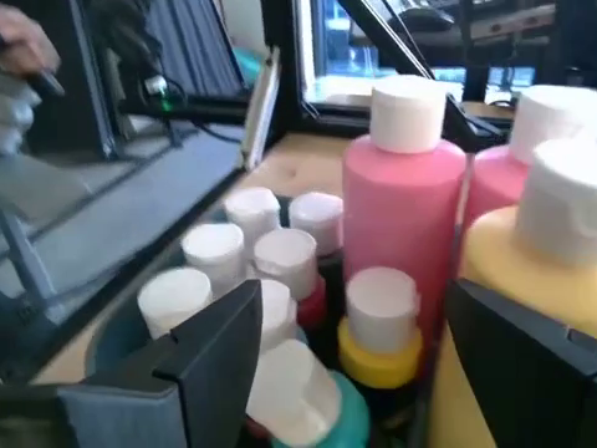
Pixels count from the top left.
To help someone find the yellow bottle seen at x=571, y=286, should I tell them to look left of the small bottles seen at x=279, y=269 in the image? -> no
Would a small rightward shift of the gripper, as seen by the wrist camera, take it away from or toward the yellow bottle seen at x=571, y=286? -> toward
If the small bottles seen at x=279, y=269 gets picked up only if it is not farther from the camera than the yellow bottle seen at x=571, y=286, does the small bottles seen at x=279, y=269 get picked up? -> no
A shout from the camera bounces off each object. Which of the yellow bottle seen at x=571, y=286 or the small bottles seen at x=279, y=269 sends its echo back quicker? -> the yellow bottle
